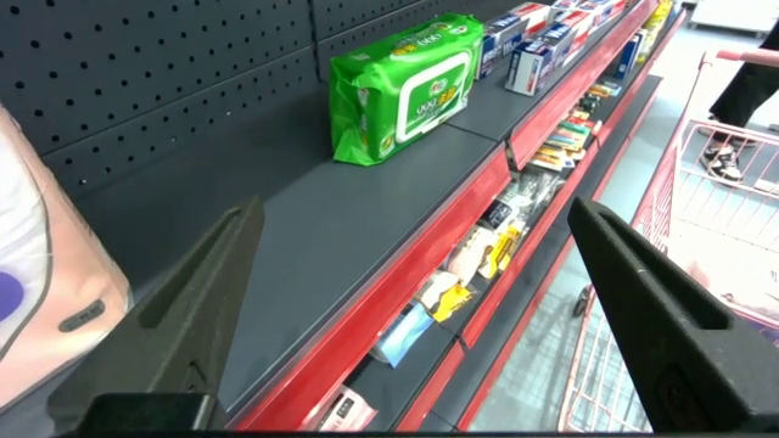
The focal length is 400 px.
> After mirroring the image left-to-right, would the pale pink pack at (44,292) sit to the right or left of the green wipes pack at (402,84)? Return JSON.
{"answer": "right"}
> If you widened the canvas to add room next to the grey shelf deck at (315,231) on the side away from the pale pink pack at (44,292), which edge would you extend, left or right? Return JSON.
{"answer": "right"}
> Cropping in from just one edge, from which edge, top or bottom, would the green wipes pack at (402,84) survive longer than the pale pink pack at (44,292)? Return JSON.
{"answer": "bottom"}
> Counting pixel rows from the top of the image, which of the pale pink pack at (44,292) or the green wipes pack at (402,84) has the higher row index? Return JSON.
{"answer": "the pale pink pack"}
